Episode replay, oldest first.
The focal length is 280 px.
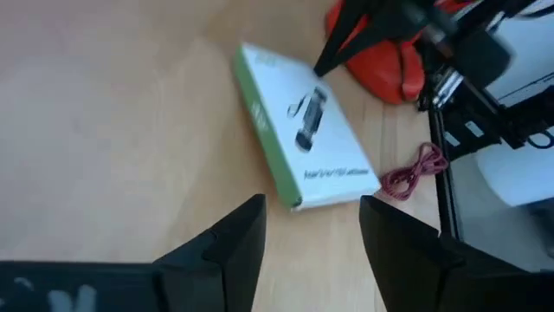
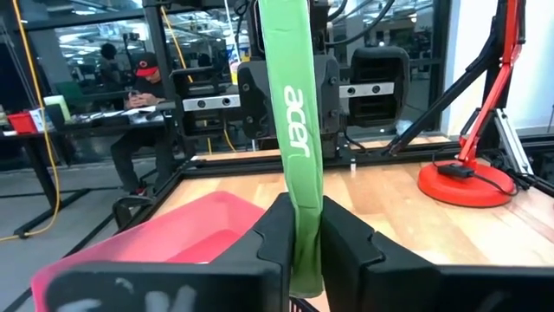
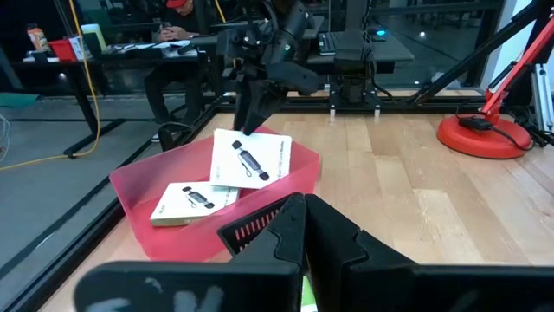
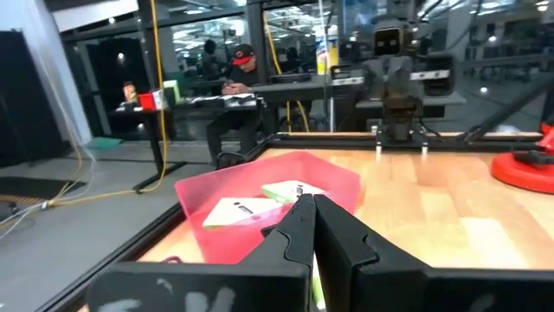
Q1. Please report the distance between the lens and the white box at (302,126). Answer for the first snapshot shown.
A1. Looks like 192 mm.

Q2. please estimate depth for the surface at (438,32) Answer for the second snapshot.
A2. Maybe 3291 mm.

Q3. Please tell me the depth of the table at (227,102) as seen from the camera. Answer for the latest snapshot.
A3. The camera is 2212 mm from the table at (227,102).

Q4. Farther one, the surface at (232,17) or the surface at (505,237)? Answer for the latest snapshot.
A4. The surface at (232,17) is farther.

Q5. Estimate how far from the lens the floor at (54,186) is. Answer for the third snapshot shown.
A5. Approximately 2075 mm.

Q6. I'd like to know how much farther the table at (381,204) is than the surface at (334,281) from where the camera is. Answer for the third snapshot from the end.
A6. The table at (381,204) is farther by 426 mm.

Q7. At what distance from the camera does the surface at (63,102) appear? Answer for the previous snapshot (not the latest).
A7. It's roughly 3752 mm from the lens.

